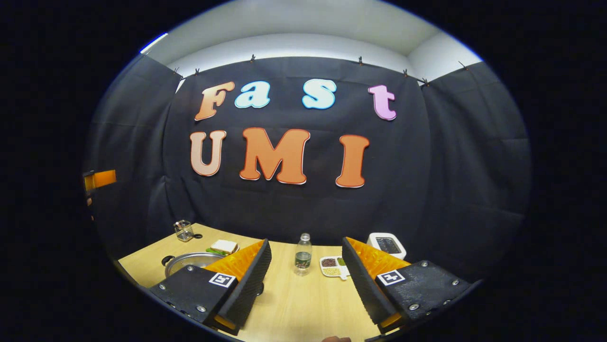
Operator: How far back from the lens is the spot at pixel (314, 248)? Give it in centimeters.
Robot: It's roughly 65.6 centimeters from the lens.
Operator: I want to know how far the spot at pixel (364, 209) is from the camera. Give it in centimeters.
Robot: I'd say 75.6 centimeters.
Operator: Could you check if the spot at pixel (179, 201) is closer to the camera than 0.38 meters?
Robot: No.
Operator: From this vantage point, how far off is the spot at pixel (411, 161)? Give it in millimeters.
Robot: Roughly 719 millimeters.
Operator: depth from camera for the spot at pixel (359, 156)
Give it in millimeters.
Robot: Roughly 740 millimeters.
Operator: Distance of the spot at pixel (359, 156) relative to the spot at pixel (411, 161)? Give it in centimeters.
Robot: 34.9 centimeters or so.
